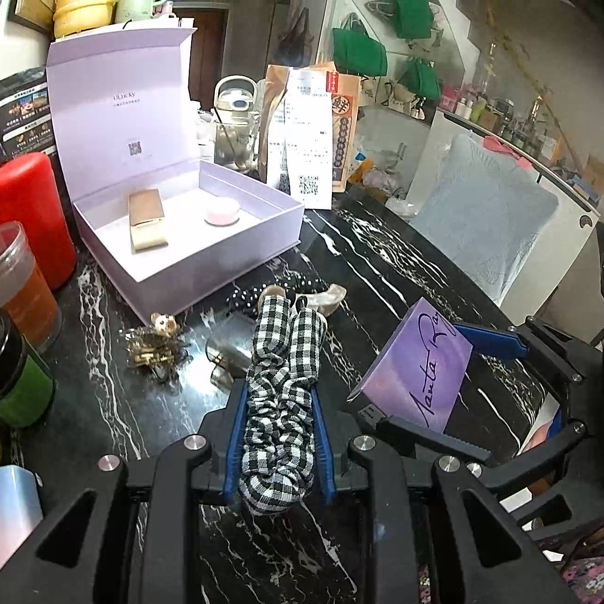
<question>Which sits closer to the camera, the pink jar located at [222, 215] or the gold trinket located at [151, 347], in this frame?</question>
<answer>The gold trinket.</answer>
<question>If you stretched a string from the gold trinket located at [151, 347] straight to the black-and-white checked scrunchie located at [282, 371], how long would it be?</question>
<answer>Roughly 13.9 centimetres.</answer>
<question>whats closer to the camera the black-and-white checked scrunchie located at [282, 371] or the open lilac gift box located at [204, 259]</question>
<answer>The black-and-white checked scrunchie.</answer>
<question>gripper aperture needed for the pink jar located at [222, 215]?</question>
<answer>Roughly 4.6 centimetres.</answer>
